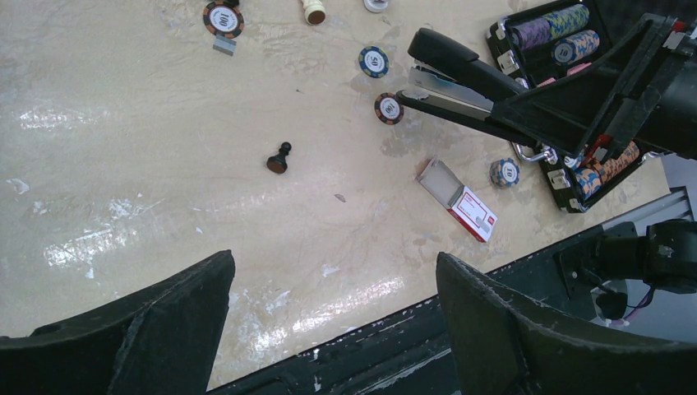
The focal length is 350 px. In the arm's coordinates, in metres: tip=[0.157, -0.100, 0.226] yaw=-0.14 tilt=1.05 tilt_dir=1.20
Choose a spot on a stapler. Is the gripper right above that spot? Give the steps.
Stapler: pixel (457, 69)
Where the gripper would land: (257, 258)
Gap right in the picture ~ 0.152 m
Gap up in the picture ~ 0.173 m
Picture right, in the arm's axes = (cos(yaw), sin(yaw)) = (cos(-0.14), sin(-0.14)) = (0.990, -0.140)
Picture up, in the arm's axes = (-sin(yaw), cos(yaw)) = (0.140, 0.990)
Move = gap right * picture right + gap up * picture up = 0.152 * (0.990, -0.140) + 0.173 * (0.140, 0.990) = (0.175, 0.150) m
New position = tip + move = (0.157, -0.100) + (0.175, 0.150) = (0.332, 0.050) m
Distance to move = sqrt(0.175**2 + 0.150**2) = 0.230 m
Lined up (within 0.02 m)? 0.230 >= 0.02, so no
